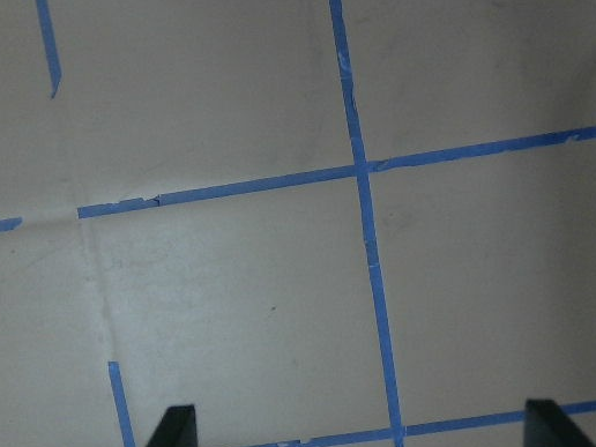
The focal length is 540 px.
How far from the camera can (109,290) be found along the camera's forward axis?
48.7 cm

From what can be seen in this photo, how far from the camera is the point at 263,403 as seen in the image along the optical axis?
1.613 ft

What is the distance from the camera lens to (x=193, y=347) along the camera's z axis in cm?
48.9

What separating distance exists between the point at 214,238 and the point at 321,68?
0.172 m

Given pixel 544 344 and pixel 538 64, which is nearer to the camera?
pixel 538 64

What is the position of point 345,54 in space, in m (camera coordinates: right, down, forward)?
(0.040, -0.141, 0.446)

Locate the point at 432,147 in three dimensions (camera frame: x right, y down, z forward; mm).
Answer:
(114, -65, 451)

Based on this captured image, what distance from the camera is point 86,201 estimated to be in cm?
47.7

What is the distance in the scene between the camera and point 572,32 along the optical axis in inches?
16.99

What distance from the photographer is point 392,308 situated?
47.2 cm

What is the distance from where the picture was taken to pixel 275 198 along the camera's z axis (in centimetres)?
46.6

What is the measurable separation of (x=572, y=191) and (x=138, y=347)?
40.5 centimetres

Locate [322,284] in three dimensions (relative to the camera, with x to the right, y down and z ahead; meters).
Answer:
(0.022, 0.054, 0.473)

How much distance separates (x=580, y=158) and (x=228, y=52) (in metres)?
0.310

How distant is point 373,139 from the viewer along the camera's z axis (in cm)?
45.4

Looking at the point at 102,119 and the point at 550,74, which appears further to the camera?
the point at 102,119

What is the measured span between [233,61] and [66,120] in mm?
154

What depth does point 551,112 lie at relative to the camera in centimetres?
44.1

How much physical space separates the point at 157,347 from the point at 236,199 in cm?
15.3

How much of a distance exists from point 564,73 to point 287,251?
27.6cm

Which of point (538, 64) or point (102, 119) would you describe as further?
point (102, 119)
